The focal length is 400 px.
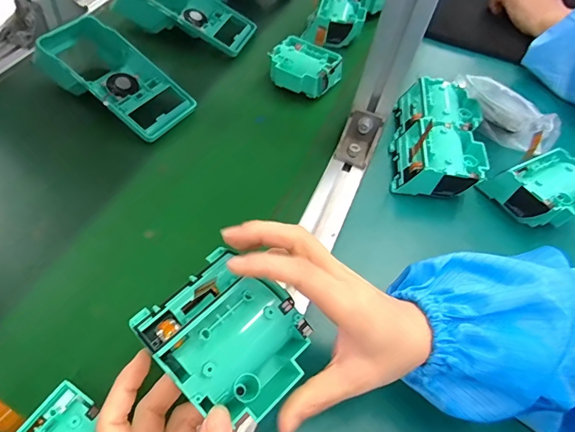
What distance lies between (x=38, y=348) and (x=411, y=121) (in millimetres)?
451

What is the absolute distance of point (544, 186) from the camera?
1.288 feet

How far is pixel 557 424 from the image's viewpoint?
28.4cm

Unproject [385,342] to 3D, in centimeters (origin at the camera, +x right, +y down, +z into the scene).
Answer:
(5.2, 6.9, 21.9)

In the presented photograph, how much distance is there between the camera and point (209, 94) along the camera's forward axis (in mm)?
491

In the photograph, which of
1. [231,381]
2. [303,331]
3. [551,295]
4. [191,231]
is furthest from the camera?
[191,231]

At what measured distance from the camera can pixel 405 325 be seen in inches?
9.14

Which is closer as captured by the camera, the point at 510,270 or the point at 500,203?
the point at 510,270

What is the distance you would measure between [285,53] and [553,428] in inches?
17.28

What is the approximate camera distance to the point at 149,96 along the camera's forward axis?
44.8 centimetres

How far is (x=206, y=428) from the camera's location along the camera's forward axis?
18.1 centimetres

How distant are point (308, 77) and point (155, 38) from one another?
25.6 cm

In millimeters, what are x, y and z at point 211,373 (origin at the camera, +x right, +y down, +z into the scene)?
(-39, 79, 192)

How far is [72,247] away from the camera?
16.73 inches

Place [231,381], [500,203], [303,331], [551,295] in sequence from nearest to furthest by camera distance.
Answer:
[231,381], [303,331], [551,295], [500,203]

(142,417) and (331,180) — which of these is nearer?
(142,417)

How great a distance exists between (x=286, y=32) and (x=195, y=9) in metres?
0.146

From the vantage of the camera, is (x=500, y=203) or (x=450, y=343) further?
(x=500, y=203)

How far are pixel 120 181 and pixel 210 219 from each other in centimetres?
11.6

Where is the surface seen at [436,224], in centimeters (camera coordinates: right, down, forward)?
(14.6, 1.0, 41.2)

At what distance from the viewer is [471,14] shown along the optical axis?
69.0 centimetres

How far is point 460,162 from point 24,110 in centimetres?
46.6

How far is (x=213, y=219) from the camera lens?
0.494 meters
